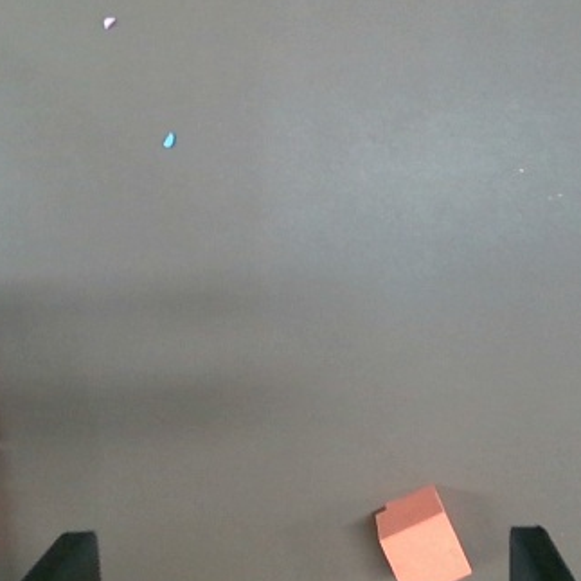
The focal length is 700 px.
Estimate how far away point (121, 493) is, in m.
0.619
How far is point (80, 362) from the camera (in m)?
0.607
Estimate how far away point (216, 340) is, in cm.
61.0
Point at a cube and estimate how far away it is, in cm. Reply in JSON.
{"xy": [414, 531], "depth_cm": 57.2}
